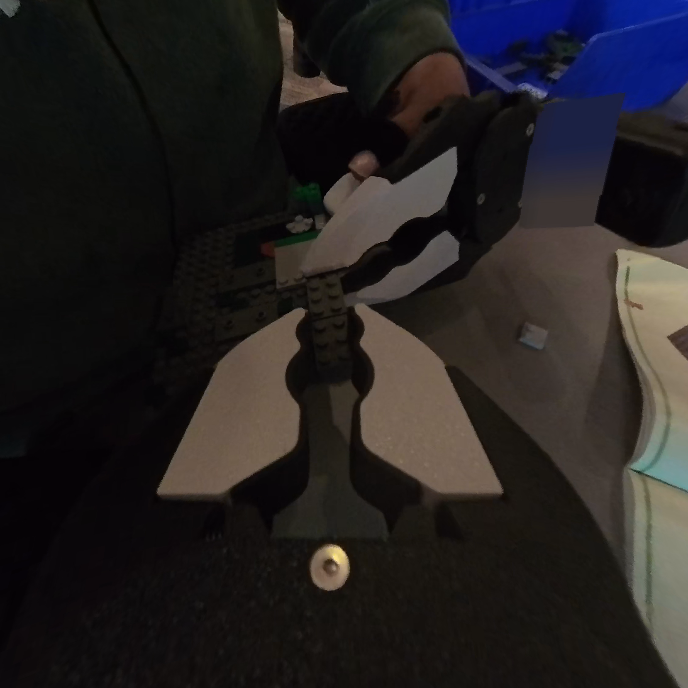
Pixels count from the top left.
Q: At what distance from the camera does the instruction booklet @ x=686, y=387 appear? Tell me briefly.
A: 21.5 cm from the camera.
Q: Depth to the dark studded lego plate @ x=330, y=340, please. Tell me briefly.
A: It's about 13.8 cm away.
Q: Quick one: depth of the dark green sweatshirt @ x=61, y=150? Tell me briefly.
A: That's 12.8 cm.
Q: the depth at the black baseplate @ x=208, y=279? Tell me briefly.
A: 17.8 cm, roughly.
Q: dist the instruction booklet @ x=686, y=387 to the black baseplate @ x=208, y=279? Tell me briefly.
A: That's roughly 29.1 cm.
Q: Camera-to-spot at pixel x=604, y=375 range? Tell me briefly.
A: It's 23.6 cm away.
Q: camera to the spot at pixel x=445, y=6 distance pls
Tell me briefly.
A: Looks like 22.0 cm.
